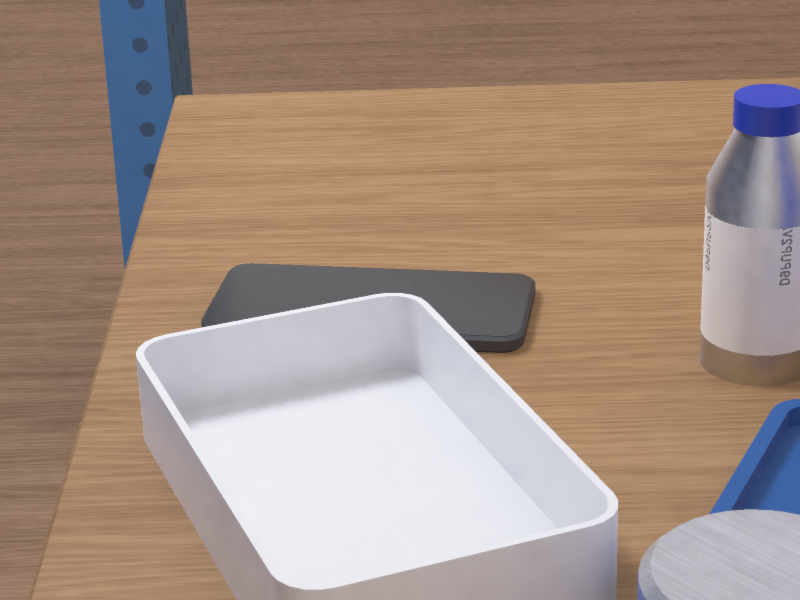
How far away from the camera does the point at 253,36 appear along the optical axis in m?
3.45

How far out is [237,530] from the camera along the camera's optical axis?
2.340 ft

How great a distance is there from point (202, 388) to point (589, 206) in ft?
0.94

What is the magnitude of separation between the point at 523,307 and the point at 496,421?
13.5cm

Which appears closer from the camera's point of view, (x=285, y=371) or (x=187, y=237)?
(x=285, y=371)

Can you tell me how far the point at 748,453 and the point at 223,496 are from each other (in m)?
0.21

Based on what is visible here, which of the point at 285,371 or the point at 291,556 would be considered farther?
the point at 285,371

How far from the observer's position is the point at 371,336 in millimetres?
882

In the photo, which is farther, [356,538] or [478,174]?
[478,174]

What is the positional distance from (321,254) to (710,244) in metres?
0.23

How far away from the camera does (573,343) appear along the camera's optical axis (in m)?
0.92

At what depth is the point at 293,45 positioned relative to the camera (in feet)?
11.15

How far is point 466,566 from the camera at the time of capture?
68.6 cm

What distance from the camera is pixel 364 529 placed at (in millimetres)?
771

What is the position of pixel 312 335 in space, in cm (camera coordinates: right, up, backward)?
(-3.8, -1.5, -87.1)

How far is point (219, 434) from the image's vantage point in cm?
84.2

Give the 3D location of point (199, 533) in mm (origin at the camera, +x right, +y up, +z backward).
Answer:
(-77, -90, -775)
